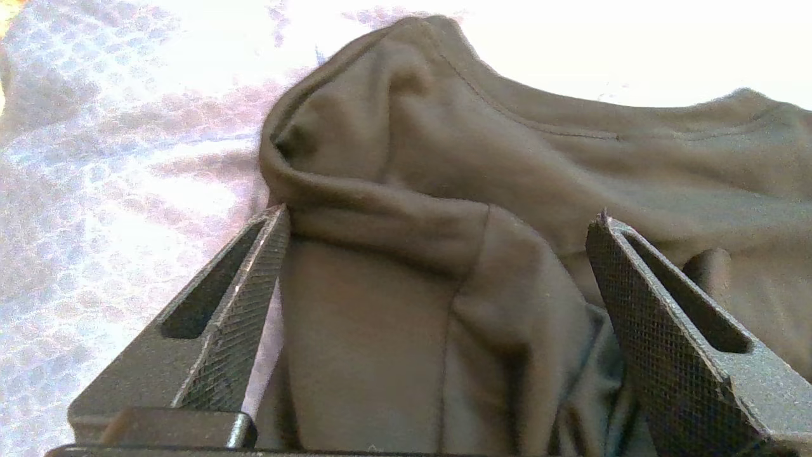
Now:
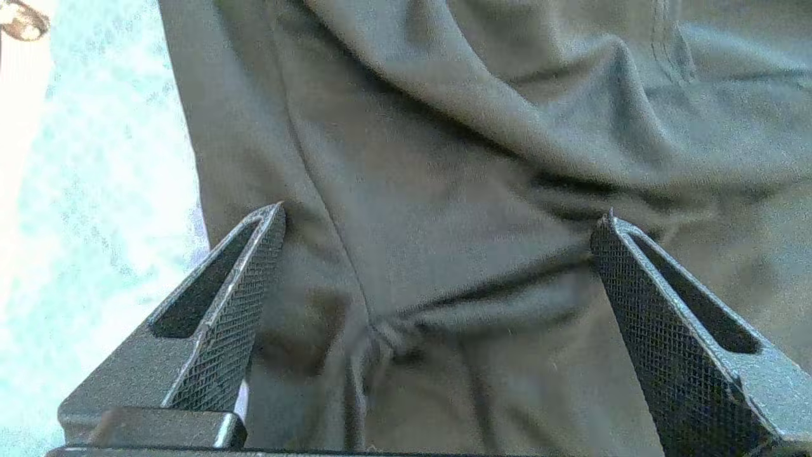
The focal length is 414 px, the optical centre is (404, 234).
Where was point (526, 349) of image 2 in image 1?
out of view
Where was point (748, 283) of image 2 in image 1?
out of view
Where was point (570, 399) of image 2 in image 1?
out of view
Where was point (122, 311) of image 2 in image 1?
out of view
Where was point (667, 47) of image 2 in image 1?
hidden
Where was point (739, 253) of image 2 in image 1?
out of view
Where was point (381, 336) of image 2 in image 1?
out of view
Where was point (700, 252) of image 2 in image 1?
out of view
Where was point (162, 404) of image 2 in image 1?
on the gripper
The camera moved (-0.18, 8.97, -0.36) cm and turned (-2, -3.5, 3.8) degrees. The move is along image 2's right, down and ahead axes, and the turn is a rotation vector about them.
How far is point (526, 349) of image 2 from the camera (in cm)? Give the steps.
Same point in image 1: out of view, so can't triangulate
Estimated depth ≈ 13.6 cm
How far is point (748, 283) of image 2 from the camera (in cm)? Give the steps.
Same point in image 1: out of view, so can't triangulate
Estimated depth ≈ 14.1 cm
